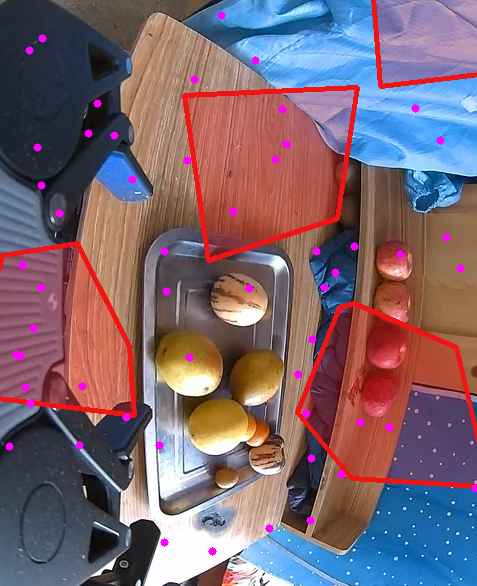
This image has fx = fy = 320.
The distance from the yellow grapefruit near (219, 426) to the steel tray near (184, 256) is 16.0 cm.
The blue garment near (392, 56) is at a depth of 25.8 cm.
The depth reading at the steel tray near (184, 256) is 28.5 cm.
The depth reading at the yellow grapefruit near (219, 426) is 27.3 cm.
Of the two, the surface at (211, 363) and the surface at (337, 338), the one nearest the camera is the surface at (211, 363).
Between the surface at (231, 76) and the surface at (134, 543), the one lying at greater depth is the surface at (231, 76).
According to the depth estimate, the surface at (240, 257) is 33.1 cm from the camera.
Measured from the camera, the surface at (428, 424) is 41.6 cm away.
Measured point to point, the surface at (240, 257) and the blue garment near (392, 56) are 30.8 cm apart.
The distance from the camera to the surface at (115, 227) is 23.5 cm.
